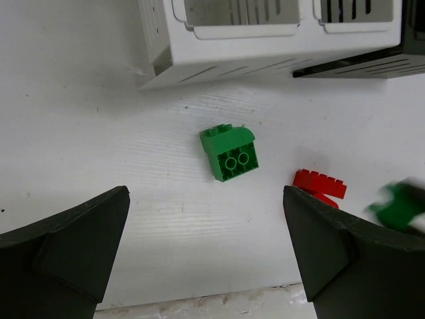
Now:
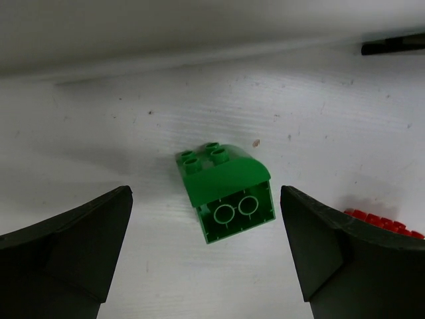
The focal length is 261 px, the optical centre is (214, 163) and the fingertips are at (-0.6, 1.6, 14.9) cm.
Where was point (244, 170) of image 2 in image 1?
[241, 134]
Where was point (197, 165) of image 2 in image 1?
[216, 131]
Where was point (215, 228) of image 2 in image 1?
[226, 172]
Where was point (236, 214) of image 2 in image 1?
[237, 163]
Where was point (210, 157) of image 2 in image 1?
[222, 128]
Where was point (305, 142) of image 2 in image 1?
[269, 126]
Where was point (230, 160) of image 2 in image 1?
[233, 128]
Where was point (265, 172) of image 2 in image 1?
[251, 136]
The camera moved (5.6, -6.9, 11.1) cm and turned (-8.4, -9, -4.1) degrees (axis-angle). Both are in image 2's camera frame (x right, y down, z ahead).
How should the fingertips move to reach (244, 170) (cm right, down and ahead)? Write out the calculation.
In image 1: (241, 134)
Lens distortion: small
Corrected for the turn = (241, 134) rotated by (8.4, 9, 4.1) degrees = (288, 96)
Disparity in y = 96 - 170 = -74 px
Pixels from centre = 96 - 163 = -67 px
Depth = (focal length * move down - pixels from centre * move ahead) / disparity = (261 * (-6.9) - (-67) * 11.1) / (-74) = (-1800.9 - (-743.7)) / (-74) = -1057.2 / (-74) = 14.3 cm
Right of the camera = (x - centre x) * depth / focal length = (244 - 214) * 14.3 / 261 = 1.6 cm
Down from the camera = (y - centre y) * depth / focal length = (170 - 163) * 14.3 / 261 = 0.4 cm
Offset = (right, down, depth) - fingertips = (1.6, 0.4, 14.3) - (-0.6, 1.6, 14.9) = (2.2, -1.2, -0.6) cm
Would closing now pinch that exact spot? maybe
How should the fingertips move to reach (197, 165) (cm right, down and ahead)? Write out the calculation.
In image 1: (216, 131)
Lens distortion: small
Corrected for the turn = (216, 131) rotated by (8.4, 9, 4.1) degrees = (262, 92)
Disparity in y = 92 - 165 = -73 px
Pixels from centre = 92 - 163 = -71 px
Depth = (focal length * move down - pixels from centre * move ahead) / disparity = (261 * (-6.9) - (-71) * 11.1) / (-73) = (-1800.9 - (-788.1)) / (-73) = -1012.8 / (-73) = 13.9 cm
Right of the camera = (x - centre x) * depth / focal length = (197 - 214) * 13.9 / 261 = -0.9 cm
Down from the camera = (y - centre y) * depth / focal length = (165 - 163) * 13.9 / 261 = 0.1 cm
Offset = (right, down, depth) - fingertips = (-0.9, 0.1, 13.9) - (-0.6, 1.6, 14.9) = (-0.3, -1.5, -1.0) cm
Would closing now pinch that exact spot? no
